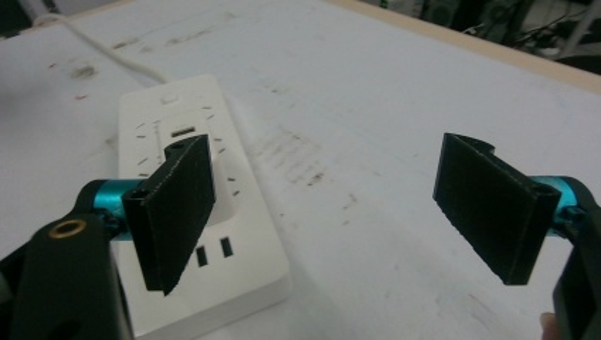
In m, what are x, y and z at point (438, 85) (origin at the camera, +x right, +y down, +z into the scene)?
(0.142, -0.086, 0.315)

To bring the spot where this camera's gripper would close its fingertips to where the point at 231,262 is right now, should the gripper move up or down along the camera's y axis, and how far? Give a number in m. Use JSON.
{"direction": "down", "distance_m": 0.043}

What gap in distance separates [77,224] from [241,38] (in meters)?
0.38

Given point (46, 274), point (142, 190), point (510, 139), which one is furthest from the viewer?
point (510, 139)

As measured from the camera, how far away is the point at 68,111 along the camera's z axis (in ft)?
1.02

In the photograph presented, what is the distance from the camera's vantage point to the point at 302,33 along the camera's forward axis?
15.95 inches

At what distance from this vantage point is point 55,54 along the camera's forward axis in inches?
15.50

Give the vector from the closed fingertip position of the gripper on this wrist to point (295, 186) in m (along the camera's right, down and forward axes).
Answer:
(-0.013, 0.006, 0.123)

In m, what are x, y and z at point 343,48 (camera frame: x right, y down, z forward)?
(0.052, -0.146, 0.372)

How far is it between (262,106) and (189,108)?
73mm

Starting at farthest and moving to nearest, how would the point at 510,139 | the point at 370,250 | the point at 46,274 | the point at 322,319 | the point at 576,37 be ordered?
the point at 576,37
the point at 510,139
the point at 370,250
the point at 322,319
the point at 46,274

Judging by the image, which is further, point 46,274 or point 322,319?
point 322,319

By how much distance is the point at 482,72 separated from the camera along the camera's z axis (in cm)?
32.8

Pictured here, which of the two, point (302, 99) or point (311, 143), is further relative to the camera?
point (302, 99)

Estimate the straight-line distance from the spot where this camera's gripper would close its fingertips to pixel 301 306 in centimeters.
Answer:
9.7

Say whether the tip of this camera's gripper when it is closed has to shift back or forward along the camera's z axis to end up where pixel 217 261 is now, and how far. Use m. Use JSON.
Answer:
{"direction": "forward", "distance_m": 0.053}

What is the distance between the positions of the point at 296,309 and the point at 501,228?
0.13 meters

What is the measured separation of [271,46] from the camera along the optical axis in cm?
38.5

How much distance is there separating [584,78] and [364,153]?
0.26 meters

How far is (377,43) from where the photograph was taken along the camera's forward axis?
38.0 cm

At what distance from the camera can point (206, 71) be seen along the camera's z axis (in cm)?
35.1

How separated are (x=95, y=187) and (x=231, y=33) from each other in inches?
15.11

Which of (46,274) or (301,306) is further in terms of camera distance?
(301,306)

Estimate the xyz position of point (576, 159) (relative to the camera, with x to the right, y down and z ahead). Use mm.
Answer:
(219, -8, 243)

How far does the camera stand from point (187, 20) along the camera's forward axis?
44.7 centimetres

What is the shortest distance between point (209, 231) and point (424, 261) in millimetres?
133

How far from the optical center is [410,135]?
26.8 cm
